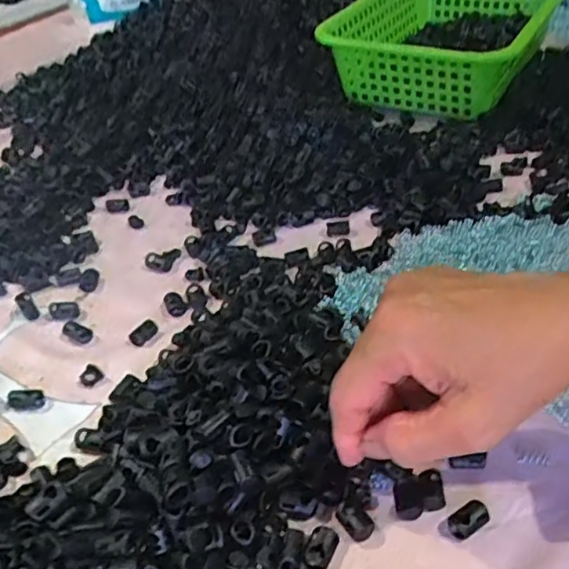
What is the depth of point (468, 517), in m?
0.307
